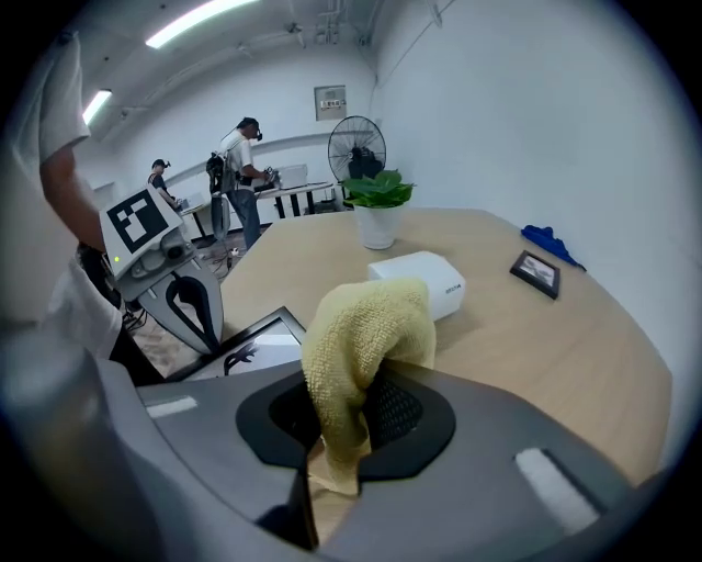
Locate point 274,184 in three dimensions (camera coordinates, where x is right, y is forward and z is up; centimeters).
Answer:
(-91.8, 171.7, 106.9)

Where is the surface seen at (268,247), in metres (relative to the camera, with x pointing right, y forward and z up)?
(-0.228, 0.417, 0.074)

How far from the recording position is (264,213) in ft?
8.634

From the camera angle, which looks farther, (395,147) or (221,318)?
(395,147)

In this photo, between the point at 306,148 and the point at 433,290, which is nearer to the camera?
the point at 433,290

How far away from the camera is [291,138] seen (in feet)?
6.789

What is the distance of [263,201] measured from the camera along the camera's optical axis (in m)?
2.505

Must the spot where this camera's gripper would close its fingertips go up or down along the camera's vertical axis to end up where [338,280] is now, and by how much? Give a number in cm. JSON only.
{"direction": "up", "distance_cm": 4.3}

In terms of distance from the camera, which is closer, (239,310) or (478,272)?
(239,310)

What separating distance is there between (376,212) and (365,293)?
0.840ft

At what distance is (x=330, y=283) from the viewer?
0.279 m

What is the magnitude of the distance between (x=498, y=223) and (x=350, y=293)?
783 millimetres

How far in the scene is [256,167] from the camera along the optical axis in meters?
2.228

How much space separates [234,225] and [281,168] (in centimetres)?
191.8

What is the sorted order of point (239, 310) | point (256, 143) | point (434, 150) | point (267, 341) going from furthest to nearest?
1. point (256, 143)
2. point (434, 150)
3. point (239, 310)
4. point (267, 341)

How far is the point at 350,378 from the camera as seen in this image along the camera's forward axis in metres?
0.074

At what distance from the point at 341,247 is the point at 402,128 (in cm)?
187.7

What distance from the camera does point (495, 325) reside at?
0.181m

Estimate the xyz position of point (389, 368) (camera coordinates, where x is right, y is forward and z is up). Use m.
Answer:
(0.020, 0.080, -0.050)

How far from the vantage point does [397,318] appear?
0.275 feet

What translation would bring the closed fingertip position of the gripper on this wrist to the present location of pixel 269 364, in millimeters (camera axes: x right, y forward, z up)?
(-83, 48, -45)

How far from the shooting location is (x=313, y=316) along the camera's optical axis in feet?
0.726

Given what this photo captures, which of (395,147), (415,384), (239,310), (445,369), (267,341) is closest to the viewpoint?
(415,384)

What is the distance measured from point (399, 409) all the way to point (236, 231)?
360.0 centimetres

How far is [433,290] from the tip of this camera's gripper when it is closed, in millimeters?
123

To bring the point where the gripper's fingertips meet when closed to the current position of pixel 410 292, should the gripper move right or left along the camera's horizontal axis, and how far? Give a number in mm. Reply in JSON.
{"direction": "right", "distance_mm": 42}
